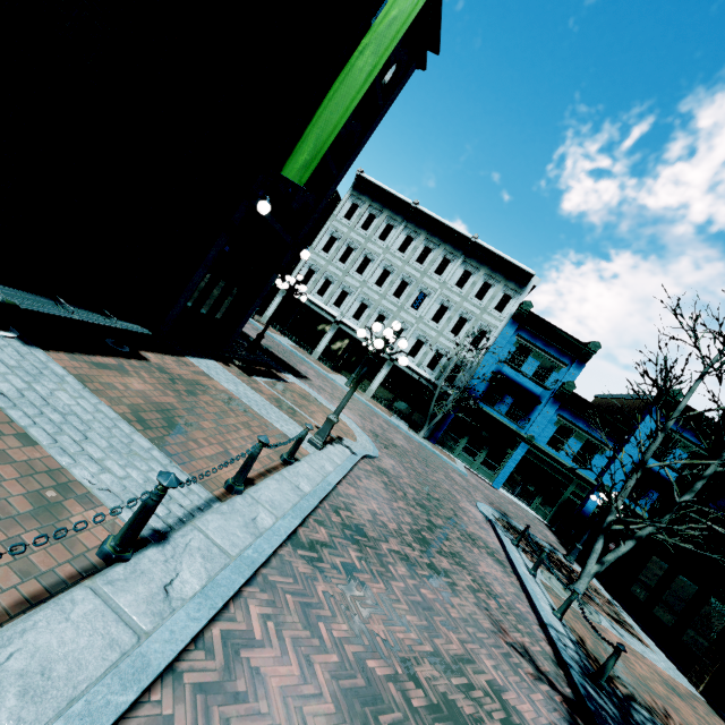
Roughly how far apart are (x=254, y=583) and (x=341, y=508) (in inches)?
127

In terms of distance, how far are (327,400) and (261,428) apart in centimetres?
839

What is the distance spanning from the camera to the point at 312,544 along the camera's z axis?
536cm

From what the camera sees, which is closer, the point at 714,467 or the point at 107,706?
the point at 107,706

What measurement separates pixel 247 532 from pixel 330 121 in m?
8.63

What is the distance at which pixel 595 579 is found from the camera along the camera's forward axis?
16.1m

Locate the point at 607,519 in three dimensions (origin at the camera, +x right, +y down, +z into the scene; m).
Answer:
(7.48, 4.78, 11.05)

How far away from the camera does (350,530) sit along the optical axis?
648 centimetres

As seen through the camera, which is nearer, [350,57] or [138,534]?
[138,534]

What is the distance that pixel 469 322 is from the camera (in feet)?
84.5

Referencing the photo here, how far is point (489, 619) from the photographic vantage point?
6.71 meters

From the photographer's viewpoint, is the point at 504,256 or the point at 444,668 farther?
the point at 504,256

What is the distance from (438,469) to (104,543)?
16.3 metres

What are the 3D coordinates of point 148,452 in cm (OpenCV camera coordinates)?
(-276, 116, 469)

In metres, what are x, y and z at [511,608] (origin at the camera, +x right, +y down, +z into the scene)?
(3.19, 5.28, 7.77)

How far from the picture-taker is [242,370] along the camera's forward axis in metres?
11.3

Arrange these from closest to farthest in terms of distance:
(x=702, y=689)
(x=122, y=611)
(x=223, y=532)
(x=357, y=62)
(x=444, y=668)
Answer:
(x=122, y=611) → (x=223, y=532) → (x=444, y=668) → (x=357, y=62) → (x=702, y=689)

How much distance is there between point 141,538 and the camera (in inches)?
136

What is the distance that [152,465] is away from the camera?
450 cm

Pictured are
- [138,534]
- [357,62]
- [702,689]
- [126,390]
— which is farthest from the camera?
[702,689]

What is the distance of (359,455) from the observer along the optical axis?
418 inches

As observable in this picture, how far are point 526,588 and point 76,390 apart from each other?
34.7 feet

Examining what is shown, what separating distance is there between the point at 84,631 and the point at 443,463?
1941cm
